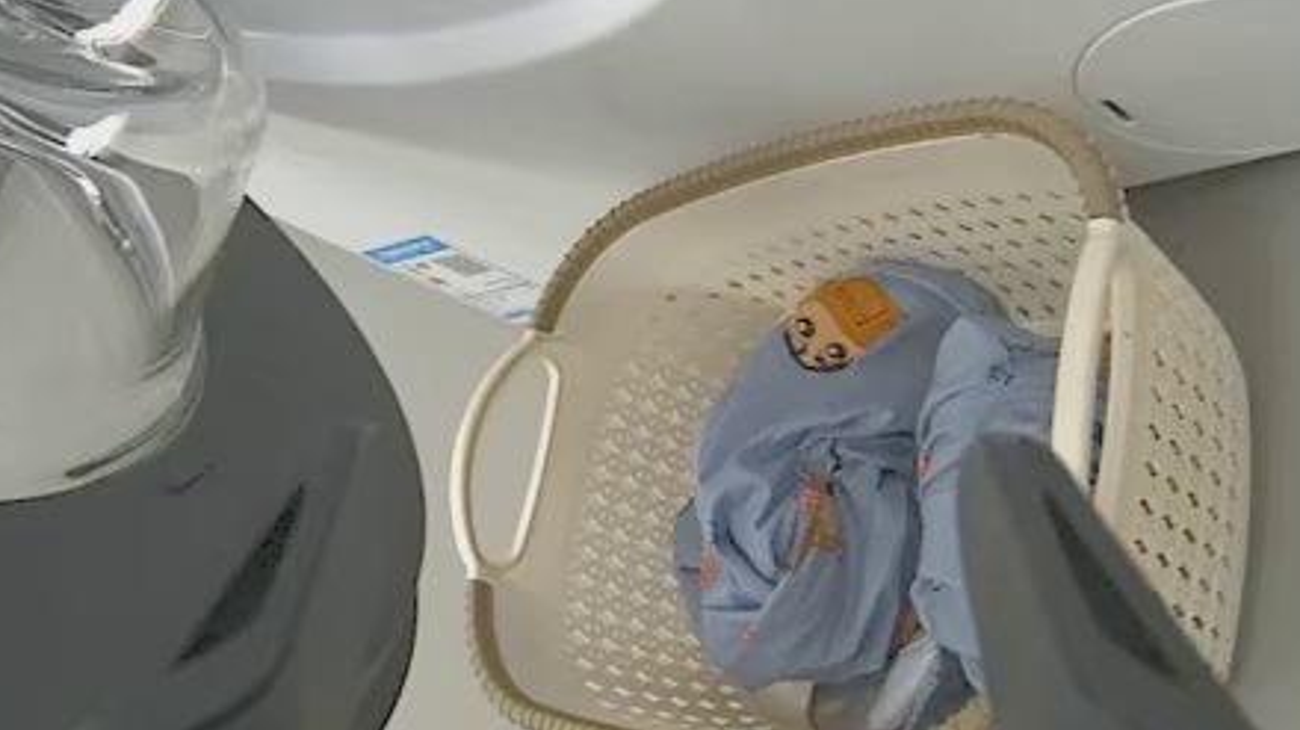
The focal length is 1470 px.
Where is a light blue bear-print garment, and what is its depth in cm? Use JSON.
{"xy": [793, 542], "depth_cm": 52.0}
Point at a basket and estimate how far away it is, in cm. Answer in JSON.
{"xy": [964, 187], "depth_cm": 52.4}
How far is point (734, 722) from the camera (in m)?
0.588
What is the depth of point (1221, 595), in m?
0.459
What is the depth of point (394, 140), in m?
0.655
